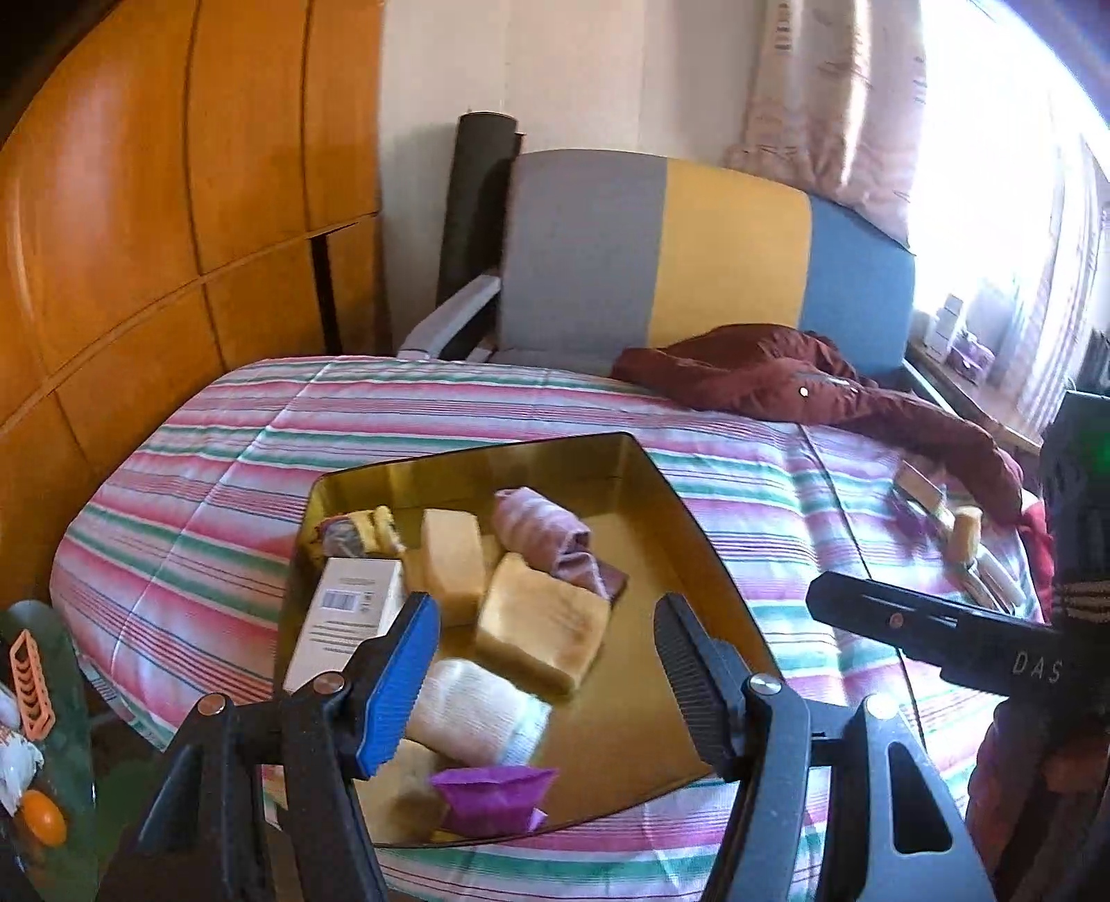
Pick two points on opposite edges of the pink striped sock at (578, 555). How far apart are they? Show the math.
Physical span ~ 10.9 cm
Opposite edges: (494, 505), (624, 583)
Span in the image = sqrt((624 - 494)**2 + (583 - 505)**2) = 152 px
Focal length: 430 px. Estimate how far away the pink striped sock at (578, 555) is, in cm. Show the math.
Distance from the camera = focal length * physical span / span in the image = 430 * 10.9 / 152 = 30.8 cm
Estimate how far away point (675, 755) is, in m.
0.210
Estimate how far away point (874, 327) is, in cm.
81.8
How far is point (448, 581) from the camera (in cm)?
23.6
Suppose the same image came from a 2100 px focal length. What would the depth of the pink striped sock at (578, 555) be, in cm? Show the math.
Distance from the camera = focal length * physical span / span in the image = 2100 * 10.9 / 152 = 150.6 cm
